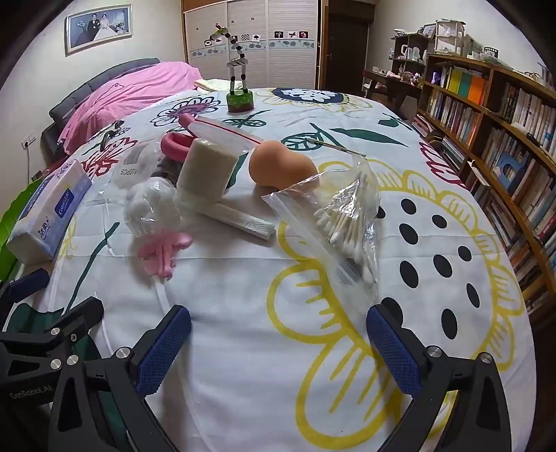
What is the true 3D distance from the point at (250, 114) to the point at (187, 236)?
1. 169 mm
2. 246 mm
2
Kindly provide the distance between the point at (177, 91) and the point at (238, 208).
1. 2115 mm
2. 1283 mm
1
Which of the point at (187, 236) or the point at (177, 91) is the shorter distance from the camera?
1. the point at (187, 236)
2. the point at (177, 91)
1
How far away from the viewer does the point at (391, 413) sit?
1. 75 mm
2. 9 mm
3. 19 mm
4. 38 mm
1
